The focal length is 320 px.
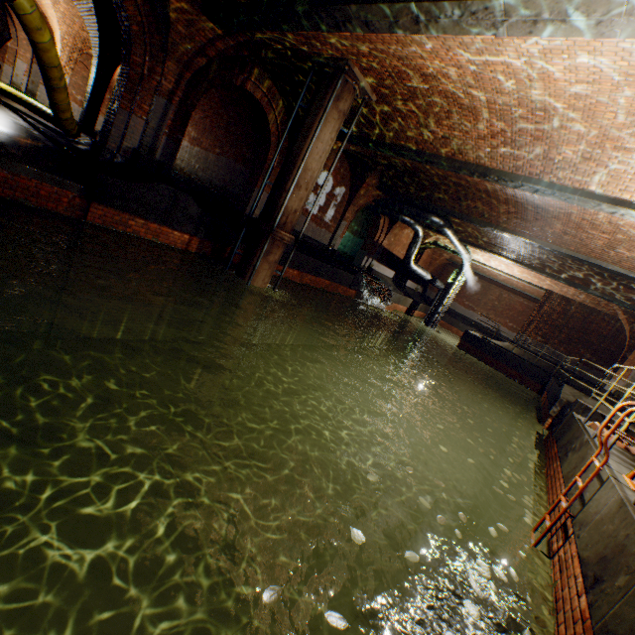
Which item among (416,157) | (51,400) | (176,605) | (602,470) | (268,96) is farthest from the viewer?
(268,96)

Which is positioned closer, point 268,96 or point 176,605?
point 176,605

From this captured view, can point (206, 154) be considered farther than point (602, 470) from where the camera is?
Yes

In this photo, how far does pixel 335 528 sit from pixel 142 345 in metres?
7.39

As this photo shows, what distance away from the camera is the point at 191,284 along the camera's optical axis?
32.6 feet

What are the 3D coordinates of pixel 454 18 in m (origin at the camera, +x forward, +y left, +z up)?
(4.38, -1.90, 4.13)

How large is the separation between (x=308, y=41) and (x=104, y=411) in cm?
980

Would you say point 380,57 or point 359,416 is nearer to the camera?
point 380,57

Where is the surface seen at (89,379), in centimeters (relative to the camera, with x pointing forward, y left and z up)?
(794, 569, -155)

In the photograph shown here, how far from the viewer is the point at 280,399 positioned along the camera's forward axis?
40.0 feet

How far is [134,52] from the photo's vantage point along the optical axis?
805 centimetres

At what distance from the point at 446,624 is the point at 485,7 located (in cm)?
956

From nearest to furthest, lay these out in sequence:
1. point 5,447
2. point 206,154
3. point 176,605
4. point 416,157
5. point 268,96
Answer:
1. point 176,605
2. point 5,447
3. point 416,157
4. point 268,96
5. point 206,154

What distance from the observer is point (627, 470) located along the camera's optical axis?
4.10 m

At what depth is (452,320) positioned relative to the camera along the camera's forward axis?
29797 mm

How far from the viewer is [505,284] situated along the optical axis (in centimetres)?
2536

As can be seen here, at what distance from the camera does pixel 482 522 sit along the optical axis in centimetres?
882

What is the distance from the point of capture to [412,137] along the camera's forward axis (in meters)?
9.12

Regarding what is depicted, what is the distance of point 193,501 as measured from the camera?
6.71m

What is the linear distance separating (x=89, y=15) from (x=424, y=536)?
19.3m

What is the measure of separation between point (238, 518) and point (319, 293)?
10.0 m

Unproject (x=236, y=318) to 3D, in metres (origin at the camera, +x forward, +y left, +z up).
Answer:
(9.37, 2.39, -0.04)

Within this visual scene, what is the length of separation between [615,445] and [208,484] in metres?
8.07
